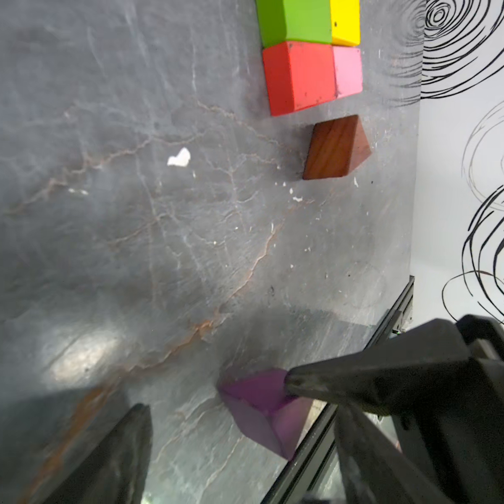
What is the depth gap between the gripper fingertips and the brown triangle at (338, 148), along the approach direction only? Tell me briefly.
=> 12.6 cm ahead.
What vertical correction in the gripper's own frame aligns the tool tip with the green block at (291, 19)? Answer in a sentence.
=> It's 12.1 cm up.
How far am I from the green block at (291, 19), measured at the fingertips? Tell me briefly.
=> Looks like 16.3 cm.
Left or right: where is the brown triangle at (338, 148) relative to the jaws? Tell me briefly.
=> Right, as far as I can tell.
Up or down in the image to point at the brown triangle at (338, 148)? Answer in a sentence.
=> The answer is up.
